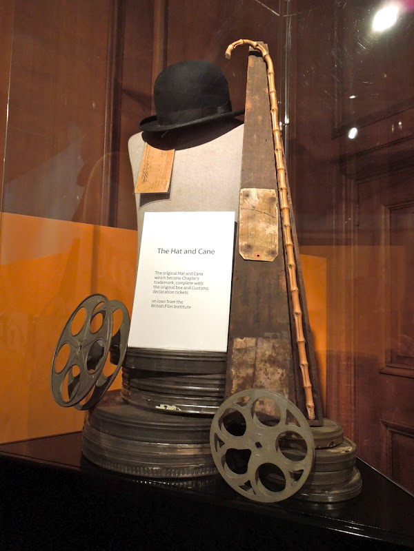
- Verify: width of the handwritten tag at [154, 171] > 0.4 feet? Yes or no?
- no
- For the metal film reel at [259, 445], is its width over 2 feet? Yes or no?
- no
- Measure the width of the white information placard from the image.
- 0.7 feet
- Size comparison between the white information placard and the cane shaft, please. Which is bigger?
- the cane shaft
